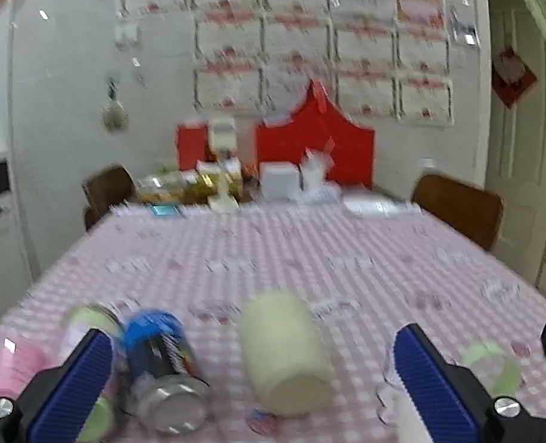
**Question:** Can you tell how far the spot at pixel (50, 123) is from the camera (m)?
**Answer:** About 1.283 m

**Question:** Tell me which of the spot at pixel (510, 138) and the spot at pixel (14, 8) is more distant from the lens.
**Answer:** The spot at pixel (510, 138)

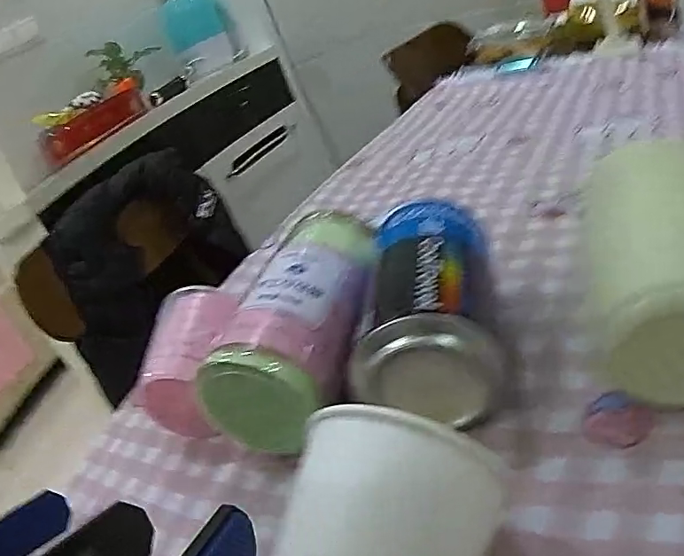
**Question:** Can you tell how far the spot at pixel (477, 460) is from the camera (m)?
**Answer:** About 0.147 m

**Question:** Tell me which of the spot at pixel (245, 170) and the spot at pixel (531, 352) is more distant from the lens.
**Answer:** The spot at pixel (245, 170)

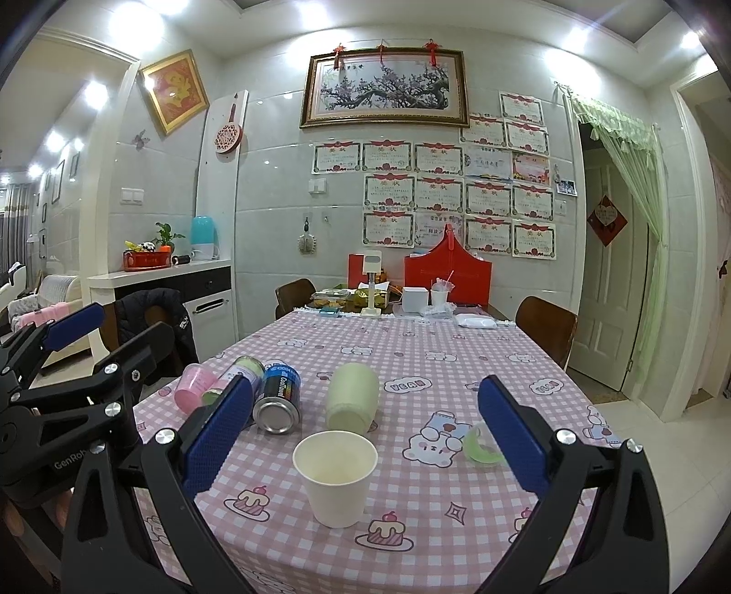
**Question:** Can you tell how far the spot at pixel (245, 124) is from the camera (m)?
**Answer:** About 1.492 m

**Question:** Tell me which of the spot at pixel (600, 247) and the spot at pixel (382, 119) is more distant from the lens.
**Answer:** The spot at pixel (600, 247)

